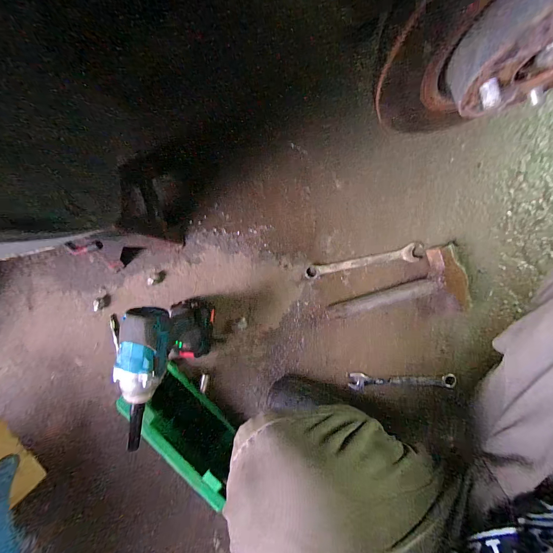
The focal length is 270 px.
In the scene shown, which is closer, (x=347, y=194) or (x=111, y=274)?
(x=347, y=194)

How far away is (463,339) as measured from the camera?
0.54 meters

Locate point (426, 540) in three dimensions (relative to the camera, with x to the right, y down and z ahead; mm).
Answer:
(107, 189, 195)

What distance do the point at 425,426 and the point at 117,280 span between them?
0.71m

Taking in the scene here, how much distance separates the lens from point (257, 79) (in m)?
0.49

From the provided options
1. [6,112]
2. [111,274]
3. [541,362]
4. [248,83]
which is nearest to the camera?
[541,362]

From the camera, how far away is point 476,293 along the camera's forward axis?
53.1cm

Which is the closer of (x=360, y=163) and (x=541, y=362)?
(x=541, y=362)

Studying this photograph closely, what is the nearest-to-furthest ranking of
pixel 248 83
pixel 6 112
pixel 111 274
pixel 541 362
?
pixel 541 362 → pixel 6 112 → pixel 248 83 → pixel 111 274

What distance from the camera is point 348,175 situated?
53.9cm

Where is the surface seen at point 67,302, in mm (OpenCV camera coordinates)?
(-475, 60, 621)

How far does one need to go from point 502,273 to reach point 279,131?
1.667 ft

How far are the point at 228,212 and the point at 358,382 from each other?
44.4 centimetres

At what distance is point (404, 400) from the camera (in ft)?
1.78

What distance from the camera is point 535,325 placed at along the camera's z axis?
9.81 inches

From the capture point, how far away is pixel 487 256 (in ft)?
1.71

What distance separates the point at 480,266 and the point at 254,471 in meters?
0.55

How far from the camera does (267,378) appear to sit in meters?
0.58

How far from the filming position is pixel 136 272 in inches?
23.40

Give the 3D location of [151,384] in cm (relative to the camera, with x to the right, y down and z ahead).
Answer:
(-17.4, 15.1, 38.1)

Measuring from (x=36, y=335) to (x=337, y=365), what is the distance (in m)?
0.69

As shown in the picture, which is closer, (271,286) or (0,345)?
(271,286)

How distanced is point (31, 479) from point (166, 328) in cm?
24.1
